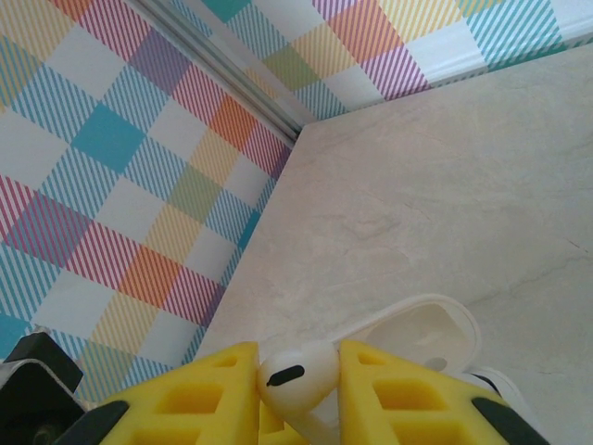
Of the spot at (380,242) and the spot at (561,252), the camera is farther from the spot at (380,242).
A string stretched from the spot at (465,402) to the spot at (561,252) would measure 33.9 centimeters.
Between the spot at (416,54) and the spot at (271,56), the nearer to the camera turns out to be the spot at (416,54).
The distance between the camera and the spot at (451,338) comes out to 9.3 centimeters.
